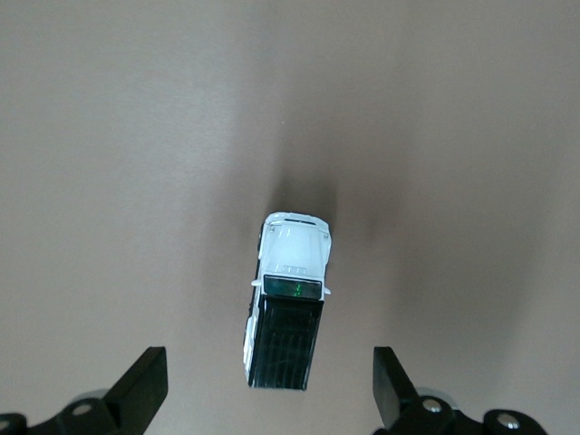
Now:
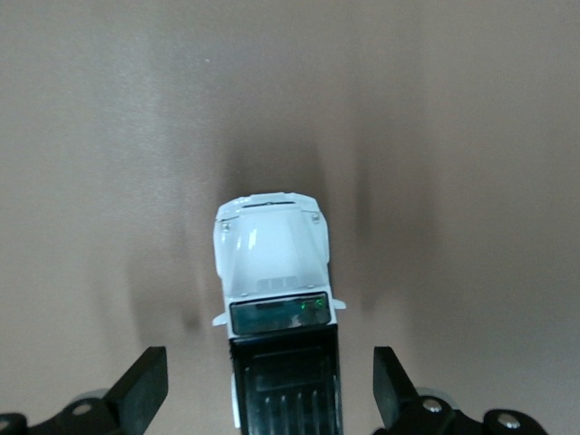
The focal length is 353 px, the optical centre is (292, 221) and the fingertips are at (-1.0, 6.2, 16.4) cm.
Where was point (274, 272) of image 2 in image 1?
[293, 262]
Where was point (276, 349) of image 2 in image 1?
[286, 305]
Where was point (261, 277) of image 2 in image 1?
[285, 264]
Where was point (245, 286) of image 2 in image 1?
[274, 266]
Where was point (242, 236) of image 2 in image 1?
[280, 237]
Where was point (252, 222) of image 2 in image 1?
[287, 230]
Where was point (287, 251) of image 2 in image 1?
[304, 252]
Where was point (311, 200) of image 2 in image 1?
[325, 224]
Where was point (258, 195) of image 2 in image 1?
[294, 214]
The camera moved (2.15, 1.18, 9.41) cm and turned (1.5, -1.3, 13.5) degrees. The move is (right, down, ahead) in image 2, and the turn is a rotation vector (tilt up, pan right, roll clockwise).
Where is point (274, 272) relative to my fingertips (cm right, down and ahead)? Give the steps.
In image 1: (293, 262)
Lens distortion: small
With the camera's turn undone = (293, 262) rotated by (-1.5, 1.3, -13.5) degrees = (312, 269)
Parallax in x = 312 - 274 = 38 px
Pixels from centre = 312 - 292 = 20 px
Depth = (focal length * move right - pixels from centre * move ahead) / parallax = (353 * 2.15 - 20 * 9.41) / 38 = (758.95 - 188.2) / 38 = 570.75 / 38 = 15.0 cm
Right of the camera = (x - centre x) * depth / focal length = (274 - 292) * 15.0 / 353 = -0.8 cm
Down from the camera = (y - centre y) * depth / focal length = (272 - 221) * 15.0 / 353 = 2.2 cm
From the fingertips = (right, down, depth) - fingertips = (-0.8, 2.2, 15.0) - (-1.0, 6.2, 16.4) = (0.2, -4.0, -1.4) cm
Would the fingertips close on that exact spot? no
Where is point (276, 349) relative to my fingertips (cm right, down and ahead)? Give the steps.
In image 1: (286, 305)
Lens distortion: small
With the camera's turn undone = (286, 305) rotated by (-1.5, 1.3, -13.5) degrees = (315, 313)
Parallax in x = 315 - 276 = 39 px
Pixels from centre = 315 - 292 = 23 px
Depth = (focal length * move right - pixels from centre * move ahead) / parallax = (353 * 2.15 - 23 * 9.41) / 39 = (758.95 - 216.43) / 39 = 542.52 / 39 = 13.9 cm
Right of the camera = (x - centre x) * depth / focal length = (276 - 292) * 13.9 / 353 = -0.6 cm
Down from the camera = (y - centre y) * depth / focal length = (349 - 221) * 13.9 / 353 = 5.0 cm
From the fingertips = (right, down, depth) - fingertips = (-0.6, 5.0, 13.9) - (-1.0, 6.2, 16.4) = (0.4, -1.2, -2.5) cm
Would the fingertips close on that exact spot? maybe
